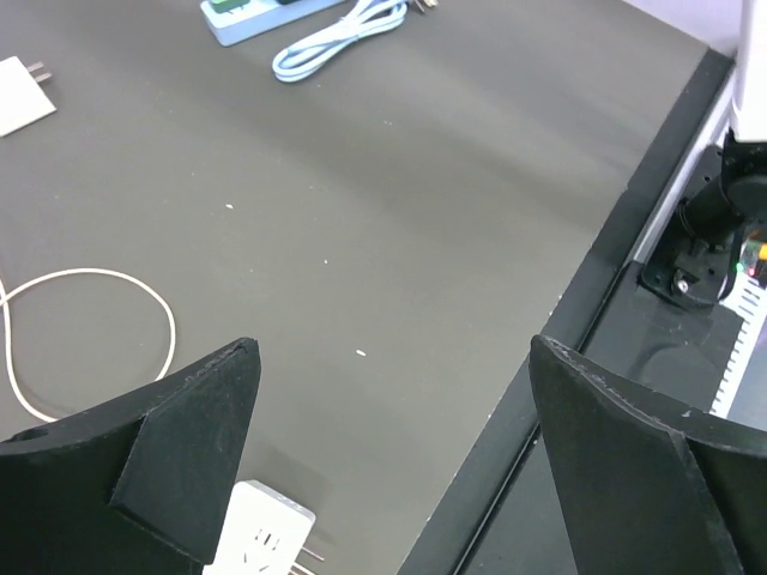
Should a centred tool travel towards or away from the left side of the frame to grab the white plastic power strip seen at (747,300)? away from
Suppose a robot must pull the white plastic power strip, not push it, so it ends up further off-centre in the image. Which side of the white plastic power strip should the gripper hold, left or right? right
